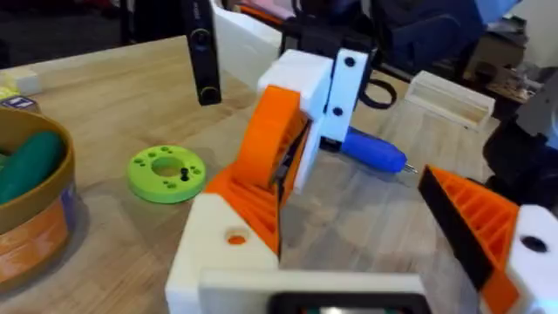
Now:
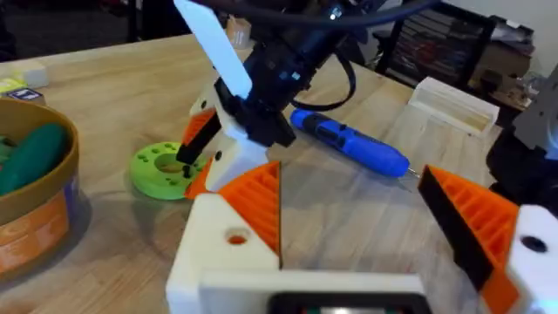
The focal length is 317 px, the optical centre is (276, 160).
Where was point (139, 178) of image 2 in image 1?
[136, 182]
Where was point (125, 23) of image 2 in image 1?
[118, 26]
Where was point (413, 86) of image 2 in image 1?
[408, 81]
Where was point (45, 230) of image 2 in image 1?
[44, 238]
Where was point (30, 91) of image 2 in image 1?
[23, 98]
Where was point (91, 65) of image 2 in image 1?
[84, 70]
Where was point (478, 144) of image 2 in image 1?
[475, 136]
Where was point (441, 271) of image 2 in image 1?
[441, 265]
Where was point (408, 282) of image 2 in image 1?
on the gripper
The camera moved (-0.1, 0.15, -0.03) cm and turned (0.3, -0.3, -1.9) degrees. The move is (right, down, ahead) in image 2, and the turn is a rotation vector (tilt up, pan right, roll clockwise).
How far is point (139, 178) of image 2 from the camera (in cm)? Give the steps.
In image 1: (136, 182)
Lens distortion: small
With the camera's turn undone = (136, 182) rotated by (-0.3, 0.3, 1.9) degrees = (137, 179)
Disparity in x = 137 - 139 = -2 px, too small to triangulate
Depth ≈ 35.0 cm
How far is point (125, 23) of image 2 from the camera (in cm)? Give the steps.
In image 1: (118, 26)
Lens distortion: small
With the camera's turn undone = (118, 26) rotated by (-0.3, 0.3, 1.9) degrees = (125, 23)
Disparity in x = 125 - 125 = 0 px, too small to triangulate
Depth ≈ 305.2 cm
